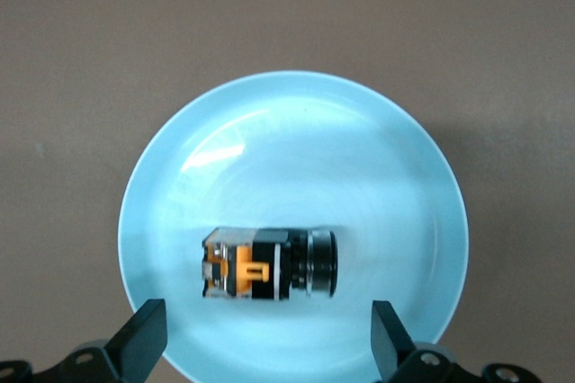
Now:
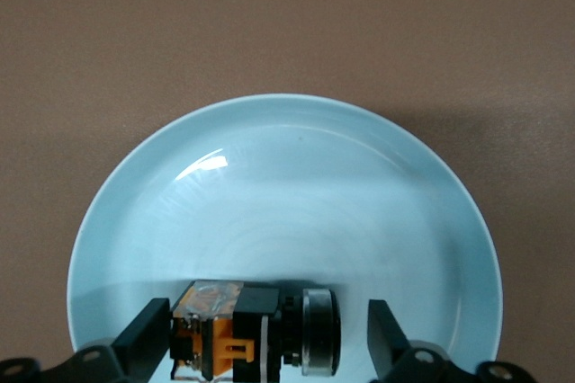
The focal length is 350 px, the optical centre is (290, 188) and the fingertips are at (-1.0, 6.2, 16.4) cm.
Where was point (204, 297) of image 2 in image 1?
[228, 235]
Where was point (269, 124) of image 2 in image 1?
[281, 98]
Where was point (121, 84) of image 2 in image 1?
[160, 66]
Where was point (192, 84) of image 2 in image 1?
[217, 66]
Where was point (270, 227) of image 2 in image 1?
[281, 183]
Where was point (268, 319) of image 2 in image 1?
[280, 248]
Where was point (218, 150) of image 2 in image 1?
[239, 119]
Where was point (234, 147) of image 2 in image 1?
[252, 118]
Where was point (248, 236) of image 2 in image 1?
[263, 191]
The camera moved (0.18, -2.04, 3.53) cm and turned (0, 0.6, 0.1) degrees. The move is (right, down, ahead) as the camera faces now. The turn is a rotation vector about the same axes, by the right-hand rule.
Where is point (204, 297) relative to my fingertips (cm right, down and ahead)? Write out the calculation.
Match in image 1: (228, 235)
Lens distortion: small
Without the rotation = (228, 235) rotated by (0, -0.6, -0.1) degrees = (224, 235)
Disparity in y = 235 − 297 = -62 px
Pixels from centre = 235 − 188 = 47 px
Depth = (focal length × move down − pixels from centre × move ahead) / disparity = (350 × (-2.04) − 47 × 3.53) / (-62) = (-714 − 165.91) / (-62) = -879.91 / (-62) = 14.2 cm
Right of the camera = (x − centre x) × depth / focal length = (204 − 290) × 14.2 / 350 = -3.5 cm
Down from the camera = (y − centre y) × depth / focal length = (297 − 188) × 14.2 / 350 = 4.4 cm
Offset = (right, down, depth) − fingertips = (-3.5, 4.4, 14.2) − (-1.0, 6.2, 16.4) = (-2.5, -1.8, -2.2) cm
Would closing now pinch that exact spot? no
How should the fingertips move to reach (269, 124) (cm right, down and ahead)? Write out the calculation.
Match in image 1: (281, 98)
Lens distortion: small
Without the rotation = (281, 98) rotated by (0, -0.6, -0.1) degrees = (277, 98)
Disparity in y = 98 − 124 = -26 px
Pixels from centre = 98 − 188 = -90 px
Depth = (focal length × move down − pixels from centre × move ahead) / disparity = (350 × (-2.04) − (-90) × 3.53) / (-26) = (-714 − (-317.7)) / (-26) = -396.3 / (-26) = 15.2 cm
Right of the camera = (x − centre x) × depth / focal length = (269 − 290) × 15.2 / 350 = -0.9 cm
Down from the camera = (y − centre y) × depth / focal length = (124 − 188) × 15.2 / 350 = -2.8 cm
Offset = (right, down, depth) − fingertips = (-0.9, -2.8, 15.2) − (-1.0, 6.2, 16.4) = (0.1, -9.0, -1.2) cm
Would closing now pinch that exact spot? no
